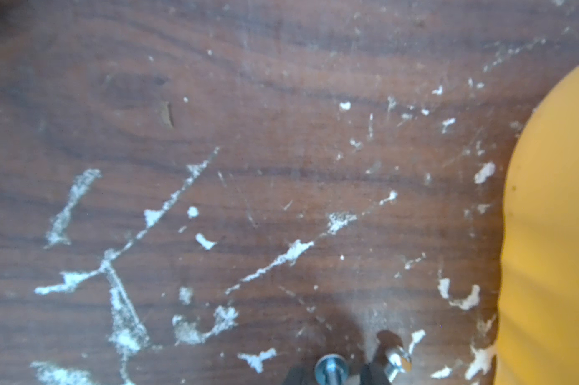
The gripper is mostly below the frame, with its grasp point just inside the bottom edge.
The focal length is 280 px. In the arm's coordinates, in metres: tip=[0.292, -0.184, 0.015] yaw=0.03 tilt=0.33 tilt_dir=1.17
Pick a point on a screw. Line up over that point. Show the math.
Screw: at (331, 370)
Where the gripper would land: (330, 379)
Offset right in the image ≈ 0.001 m
Offset up in the image ≈ 0.002 m
Image right, in the arm's axes = (cos(yaw), sin(yaw)) = (cos(0.03), sin(0.03)) = (1.000, 0.030)
Image up, in the arm's axes = (-sin(yaw), cos(yaw)) = (-0.030, 1.000)
Move = offset right * image right + offset up * image up = 0.001 * (1.000, 0.030) + 0.002 * (-0.030, 1.000) = (0.001, 0.002) m
Target = tip + move = (0.292, -0.184) + (0.001, 0.002) = (0.293, -0.182) m
Distance to move = sqrt(0.001^2 + 0.002^2) = 0.002 m
Lined up to begin with (within 0.02 m)? 0.002 < 0.02, so yes
